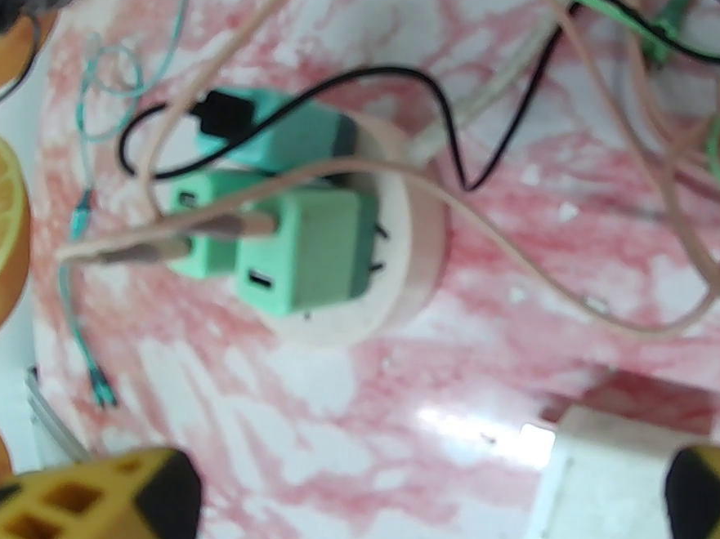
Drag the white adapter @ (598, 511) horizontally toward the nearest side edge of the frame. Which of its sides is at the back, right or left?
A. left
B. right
A
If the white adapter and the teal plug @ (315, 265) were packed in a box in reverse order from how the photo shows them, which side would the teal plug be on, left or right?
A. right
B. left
A
